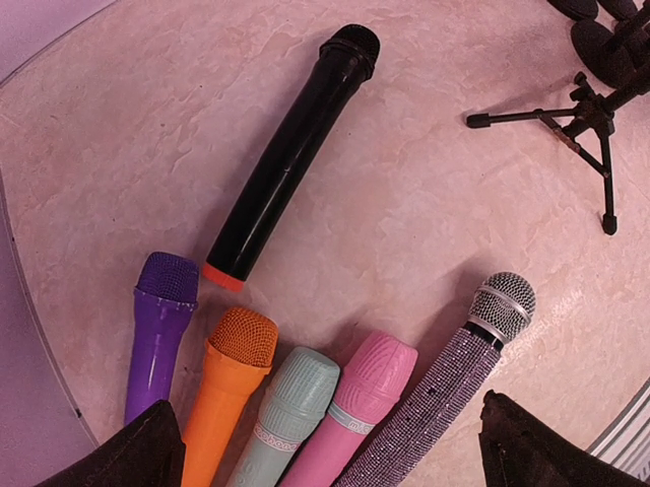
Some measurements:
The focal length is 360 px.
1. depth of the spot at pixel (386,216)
approx. 0.285m
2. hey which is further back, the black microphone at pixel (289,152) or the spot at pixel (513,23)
the spot at pixel (513,23)
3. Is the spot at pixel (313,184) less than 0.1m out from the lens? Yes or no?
no
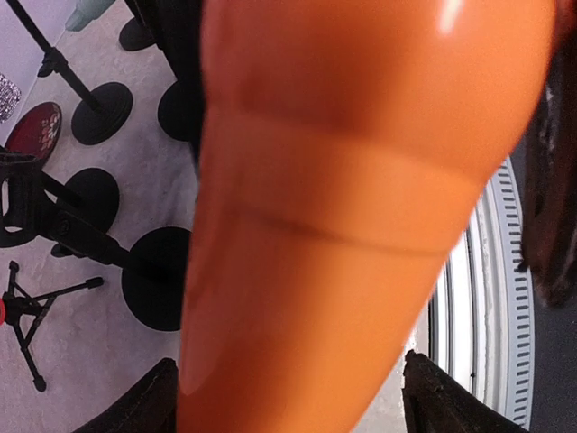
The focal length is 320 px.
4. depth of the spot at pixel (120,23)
approx. 0.508m
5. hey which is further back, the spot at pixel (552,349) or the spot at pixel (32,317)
the spot at pixel (32,317)
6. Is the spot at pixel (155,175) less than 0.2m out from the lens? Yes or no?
no
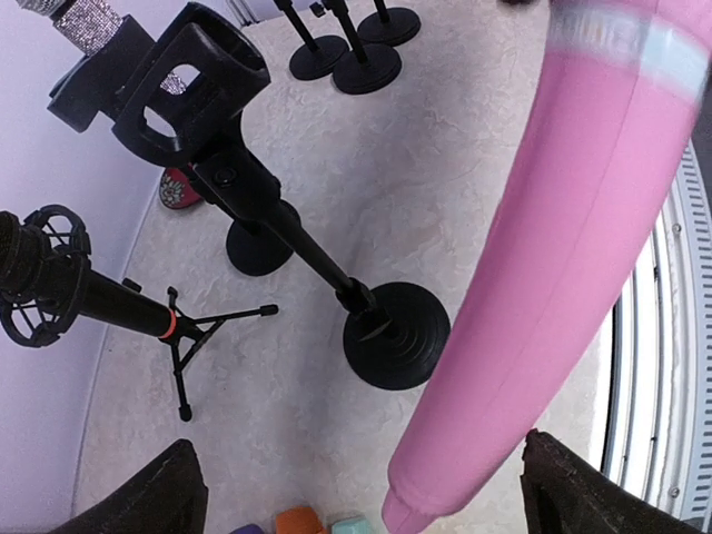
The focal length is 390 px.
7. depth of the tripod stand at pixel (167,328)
approx. 0.348m
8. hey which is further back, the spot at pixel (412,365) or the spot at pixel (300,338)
the spot at pixel (300,338)
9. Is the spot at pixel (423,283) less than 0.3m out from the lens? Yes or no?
no
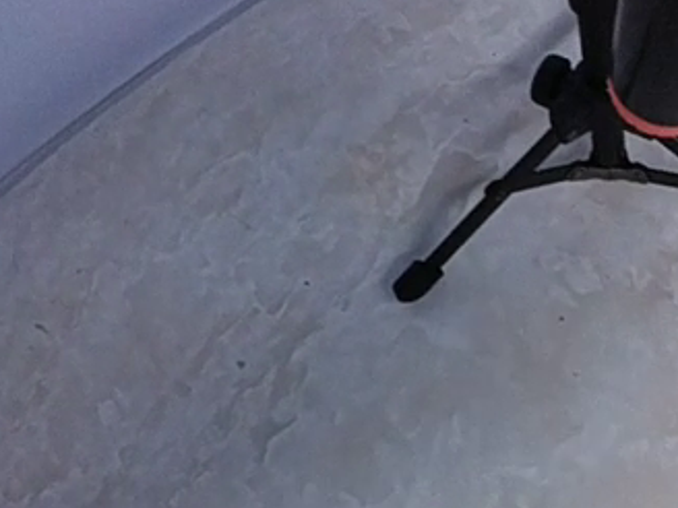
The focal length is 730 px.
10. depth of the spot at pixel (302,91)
approx. 0.403m
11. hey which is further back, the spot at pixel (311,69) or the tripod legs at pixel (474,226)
the spot at pixel (311,69)
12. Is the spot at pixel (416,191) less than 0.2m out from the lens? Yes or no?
no
